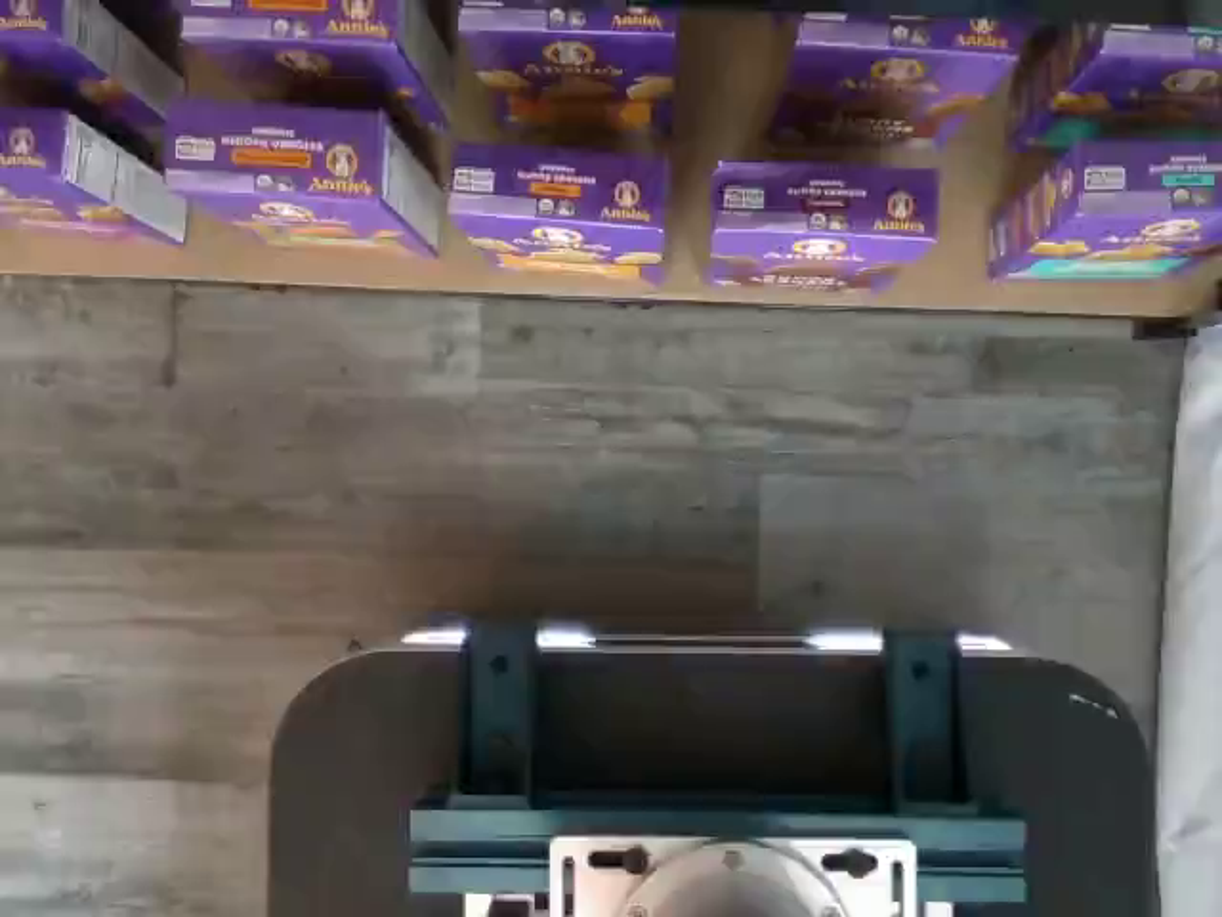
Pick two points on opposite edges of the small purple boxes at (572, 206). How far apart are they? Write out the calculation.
Physical size ≈ 13.4 cm
Edge pixels: (451, 199), (663, 212)
Size in pixels = √((663 − 451)² + (212 − 199)²) = 212 px
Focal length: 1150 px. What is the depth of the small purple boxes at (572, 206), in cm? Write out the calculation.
Distance = focal length × physical size ÷ size in pixels = 1150 × 13.4 ÷ 212 = 72.7 cm
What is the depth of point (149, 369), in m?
1.011
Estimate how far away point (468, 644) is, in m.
0.647
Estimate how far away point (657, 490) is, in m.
1.000
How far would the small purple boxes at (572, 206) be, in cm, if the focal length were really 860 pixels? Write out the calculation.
Distance = focal length × physical size ÷ size in pixels = 860 × 13.4 ÷ 212 = 54.4 cm
